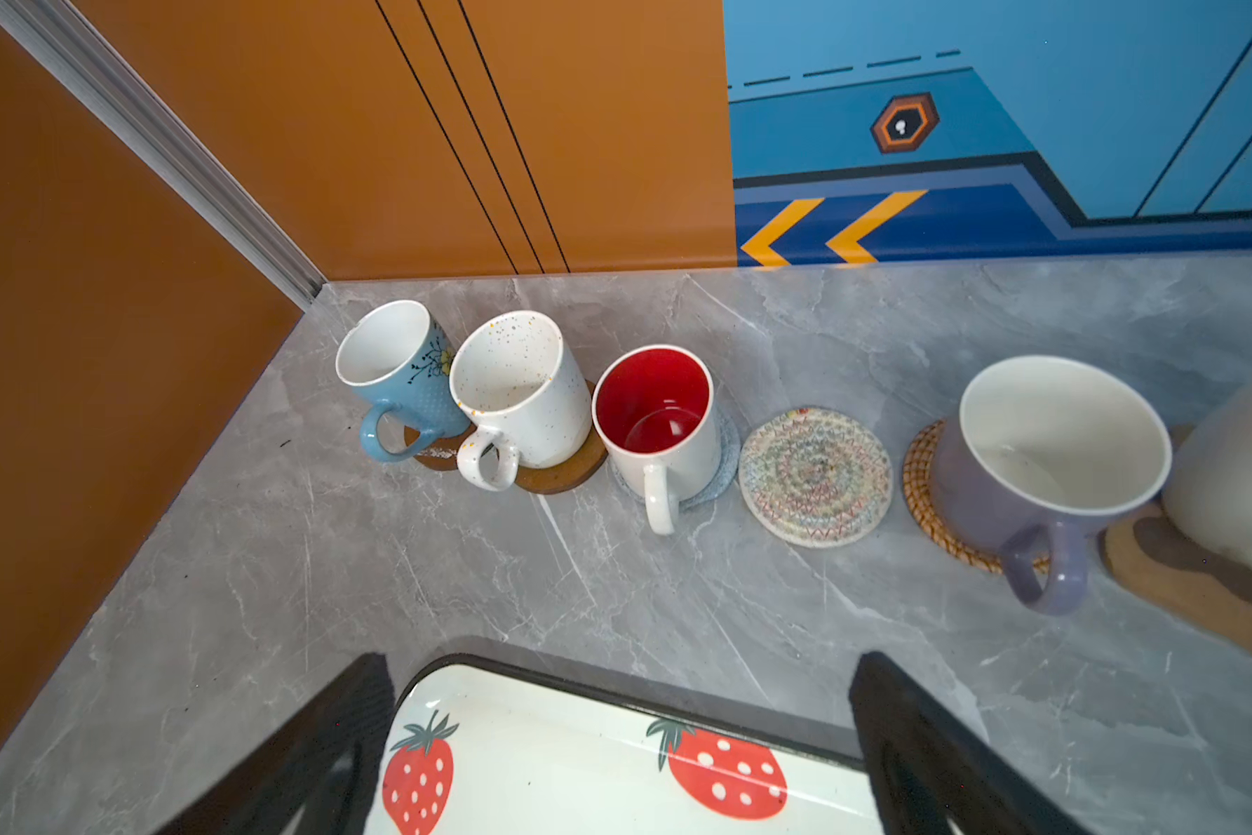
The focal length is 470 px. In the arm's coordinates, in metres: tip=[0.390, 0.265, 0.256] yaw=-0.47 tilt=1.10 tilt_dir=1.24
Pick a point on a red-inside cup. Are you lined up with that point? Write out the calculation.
Red-inside cup: at (655, 393)
Going straight down, the gripper lands at: (722, 733)
Gap right in the picture ≈ -0.024 m
Gap up in the picture ≈ 0.208 m
Picture right, in the arm's axes = (cos(yaw), sin(yaw)) = (cos(-0.47), sin(-0.47)) = (0.892, -0.453)
Picture up, in the arm's axes = (-sin(yaw), cos(yaw)) = (0.453, 0.892)
Move = gap right · picture right + gap up · picture up = -0.024 · (0.892, -0.453) + 0.208 · (0.453, 0.892) = (0.073, 0.196) m
New position = tip + move = (0.390, 0.265) + (0.073, 0.196) = (0.463, 0.461) m
Length of the move = √(0.073² + 0.196²) = 0.209 m
Lined up (within 0.02 m)? 0.209 ≥ 0.02, so no
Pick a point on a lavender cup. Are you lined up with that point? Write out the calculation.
Lavender cup: at (1053, 454)
Going straight down, the gripper lands at: (722, 733)
Gap right in the picture ≈ 0.220 m
Gap up in the picture ≈ 0.132 m
Picture right, in the arm's axes = (cos(yaw), sin(yaw)) = (cos(-0.47), sin(-0.47)) = (0.892, -0.453)
Picture up, in the arm's axes = (-sin(yaw), cos(yaw)) = (0.453, 0.892)
Move = gap right · picture right + gap up · picture up = 0.220 · (0.892, -0.453) + 0.132 · (0.453, 0.892) = (0.256, 0.018) m
New position = tip + move = (0.390, 0.265) + (0.256, 0.018) = (0.646, 0.283) m
Length of the move = √(0.256² + 0.018²) = 0.257 m
Lined up (within 0.02 m)? 0.257 ≥ 0.02, so no
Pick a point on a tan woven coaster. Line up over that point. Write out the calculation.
Tan woven coaster: at (959, 548)
Going straight down, the gripper lands at: (722, 733)
Gap right in the picture ≈ 0.161 m
Gap up in the picture ≈ 0.091 m
Picture right, in the arm's axes = (cos(yaw), sin(yaw)) = (cos(-0.47), sin(-0.47)) = (0.892, -0.453)
Picture up, in the arm's axes = (-sin(yaw), cos(yaw)) = (0.453, 0.892)
Move = gap right · picture right + gap up · picture up = 0.161 · (0.892, -0.453) + 0.091 · (0.453, 0.892) = (0.185, 0.008) m
New position = tip + move = (0.390, 0.265) + (0.185, 0.008) = (0.575, 0.273) m
Length of the move = √(0.185² + 0.008²) = 0.185 m
Lined up before the move (within 0.02 m)? 0.185 ≥ 0.02, so no
